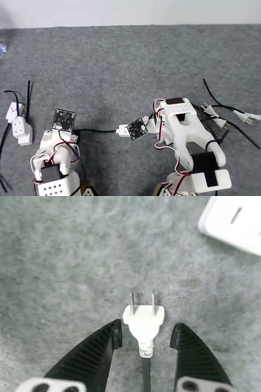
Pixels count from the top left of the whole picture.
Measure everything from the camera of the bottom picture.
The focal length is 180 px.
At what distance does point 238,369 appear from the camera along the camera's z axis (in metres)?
0.13

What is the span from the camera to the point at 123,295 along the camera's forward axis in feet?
0.39

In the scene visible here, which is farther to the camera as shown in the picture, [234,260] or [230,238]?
[234,260]

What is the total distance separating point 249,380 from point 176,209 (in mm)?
125

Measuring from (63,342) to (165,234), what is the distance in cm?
10.8

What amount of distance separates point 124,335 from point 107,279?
0.139 ft

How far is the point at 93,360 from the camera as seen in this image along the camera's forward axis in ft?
0.30

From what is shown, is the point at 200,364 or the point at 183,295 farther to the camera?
the point at 183,295

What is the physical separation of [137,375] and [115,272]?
0.282 feet

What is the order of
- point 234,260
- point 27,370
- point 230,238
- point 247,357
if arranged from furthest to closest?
point 27,370, point 247,357, point 234,260, point 230,238

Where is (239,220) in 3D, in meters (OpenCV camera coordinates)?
(0.041, -0.029, 0.072)

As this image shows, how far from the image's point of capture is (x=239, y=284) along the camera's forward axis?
103 millimetres

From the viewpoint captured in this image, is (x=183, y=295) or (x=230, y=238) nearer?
(x=230, y=238)

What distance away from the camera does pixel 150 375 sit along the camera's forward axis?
0.14m

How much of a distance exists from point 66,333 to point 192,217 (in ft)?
0.38

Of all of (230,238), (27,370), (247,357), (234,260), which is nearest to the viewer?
(230,238)

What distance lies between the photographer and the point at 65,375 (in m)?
0.08

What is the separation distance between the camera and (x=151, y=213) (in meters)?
0.09

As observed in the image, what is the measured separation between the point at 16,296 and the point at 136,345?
0.09 meters

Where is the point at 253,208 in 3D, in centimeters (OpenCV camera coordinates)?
(4.5, -3.3, 7.0)

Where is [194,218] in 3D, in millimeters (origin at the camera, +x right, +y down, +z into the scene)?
(30, -38, 92)

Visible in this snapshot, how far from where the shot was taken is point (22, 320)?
13.9 centimetres

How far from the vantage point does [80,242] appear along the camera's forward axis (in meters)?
0.11
